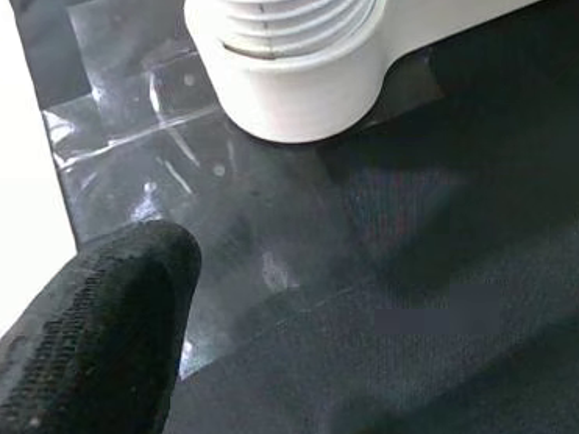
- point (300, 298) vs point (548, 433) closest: point (548, 433)
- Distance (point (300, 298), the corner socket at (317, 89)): 5.9 centimeters
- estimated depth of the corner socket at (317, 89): 18.1 centimeters
